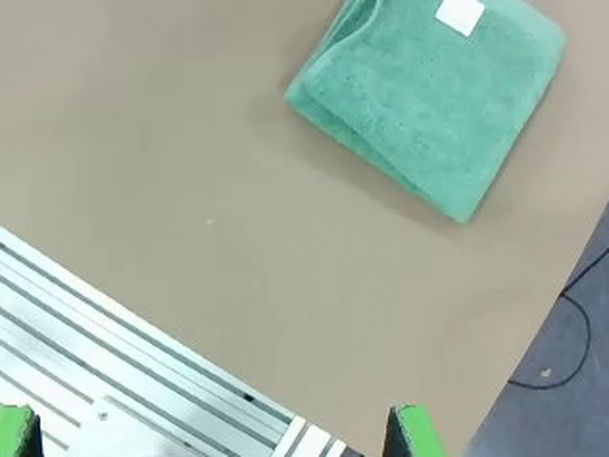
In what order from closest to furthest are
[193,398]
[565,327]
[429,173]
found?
1. [429,173]
2. [193,398]
3. [565,327]

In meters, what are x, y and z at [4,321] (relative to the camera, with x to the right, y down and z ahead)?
(-0.314, 0.099, 0.683)

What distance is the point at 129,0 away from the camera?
555mm

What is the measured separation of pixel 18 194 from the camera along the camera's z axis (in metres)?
0.549

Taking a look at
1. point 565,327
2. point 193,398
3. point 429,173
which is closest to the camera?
point 429,173

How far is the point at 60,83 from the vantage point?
1.811 feet

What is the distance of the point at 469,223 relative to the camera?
1.804 ft

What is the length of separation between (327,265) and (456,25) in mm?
217

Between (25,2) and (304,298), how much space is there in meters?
0.351

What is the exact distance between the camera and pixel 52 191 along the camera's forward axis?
1.802ft

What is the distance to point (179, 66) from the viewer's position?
1.814 feet

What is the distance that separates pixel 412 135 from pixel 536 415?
1.114 metres

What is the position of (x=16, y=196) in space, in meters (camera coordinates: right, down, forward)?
(-0.241, -0.027, 0.549)

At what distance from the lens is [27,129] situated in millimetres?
550

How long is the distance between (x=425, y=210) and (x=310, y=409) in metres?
0.183

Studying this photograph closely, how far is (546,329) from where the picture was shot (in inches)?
56.48

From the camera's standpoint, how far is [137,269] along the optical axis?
54.8 centimetres

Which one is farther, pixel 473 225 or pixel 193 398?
pixel 193 398

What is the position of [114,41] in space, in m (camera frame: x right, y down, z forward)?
(-0.157, -0.158, 0.553)

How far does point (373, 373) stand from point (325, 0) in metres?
0.305

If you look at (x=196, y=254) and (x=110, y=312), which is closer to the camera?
(x=196, y=254)

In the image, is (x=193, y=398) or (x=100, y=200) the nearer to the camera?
(x=100, y=200)

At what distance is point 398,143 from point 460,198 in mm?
64
